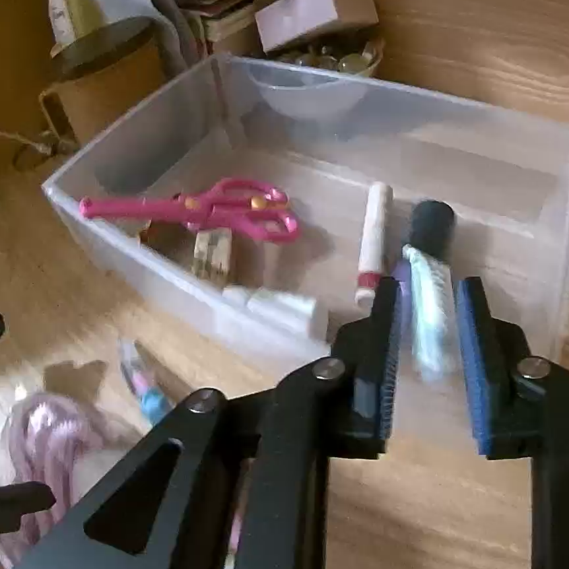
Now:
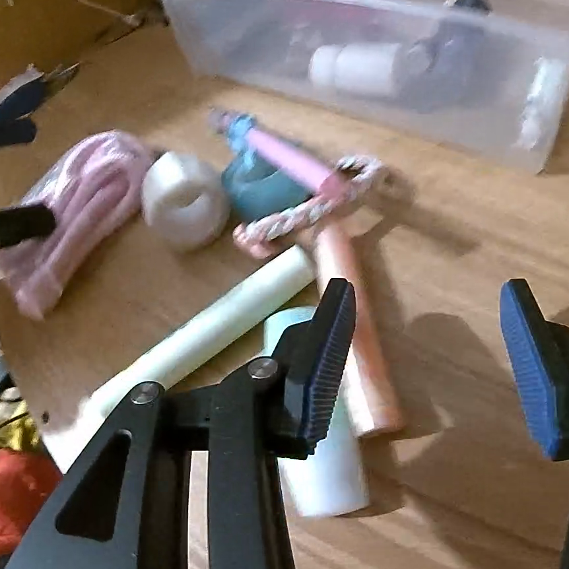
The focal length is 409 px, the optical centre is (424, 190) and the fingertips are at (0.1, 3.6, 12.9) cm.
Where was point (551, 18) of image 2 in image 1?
[503, 196]
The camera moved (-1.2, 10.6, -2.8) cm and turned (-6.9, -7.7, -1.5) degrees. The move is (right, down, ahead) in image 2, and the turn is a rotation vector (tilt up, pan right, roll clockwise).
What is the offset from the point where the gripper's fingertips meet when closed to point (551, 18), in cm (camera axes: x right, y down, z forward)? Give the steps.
Same point in image 1: (503, 196)
Lens distortion: too large to triangulate
Depth ≈ 27.3 cm
Right of the camera ≈ 9.4 cm
Down from the camera ≈ -12.8 cm
From the fingertips = (right, down, depth) − fingertips = (9.4, -12.8, 27.3) − (0.1, 3.6, 12.9) = (9.3, -16.4, 14.4) cm
Between the fingers? no
